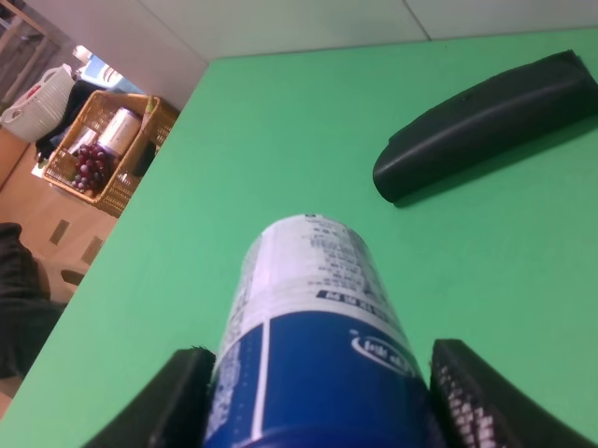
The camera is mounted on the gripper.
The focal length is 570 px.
1. the camera and the surface at (110, 207) less than 78 cm apart? (Y/N)
N
2. Seen from the camera, which is farther off, the surface at (71, 93) or the surface at (63, 236)?
The surface at (63, 236)
3. Given 72 cm, is the surface at (531, 203) nearer the camera than that? (Y/N)
Y
4. Kindly provide the distance between the surface at (59, 133) and the surface at (40, 127). [centimetres]
7 cm
5. whether the surface at (572, 132) is farther from the viewer than the surface at (40, 127)
(Y/N)
N
6. What is the distance between the camera and the surface at (59, 133), in centimetres?
187 cm
7. What's the as-the-crow-flies distance from the surface at (71, 93) to the surface at (63, 236), in centimetres?
75 cm
